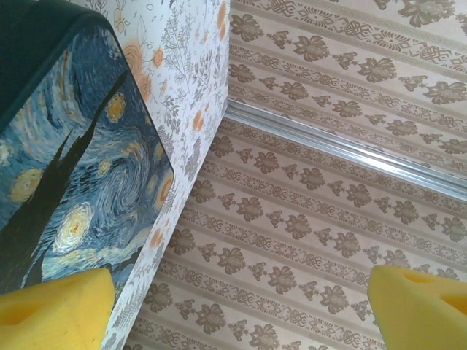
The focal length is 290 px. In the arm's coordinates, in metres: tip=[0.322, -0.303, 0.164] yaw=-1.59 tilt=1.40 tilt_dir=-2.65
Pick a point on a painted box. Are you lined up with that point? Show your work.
Painted box: at (80, 168)
Spot straight below the gripper: (40, 209)
Error right in the picture ≈ 0.016 m
Error up in the picture ≈ -0.013 m, ignoring height (the point only appears above the landing spot because of the viewpoint)
Picture right, in the arm's axes = (cos(yaw), sin(yaw)) = (cos(-1.59), sin(-1.59)) = (-0.019, -1.000)
Picture up, in the arm's axes = (-sin(yaw), cos(yaw)) = (1.000, -0.019)
Move = error right * picture right + error up * picture up = 0.016 * (-0.019, -1.000) + (-0.013) * (1.000, -0.019) = (-0.013, -0.016) m
Goal = tip + move = (0.322, -0.303) + (-0.013, -0.016) = (0.309, -0.319) m
Distance to move = sqrt((-0.013)^2 + (-0.016)^2) = 0.021 m
Lined up (within 0.02 m)? 0.021 >= 0.02, so no
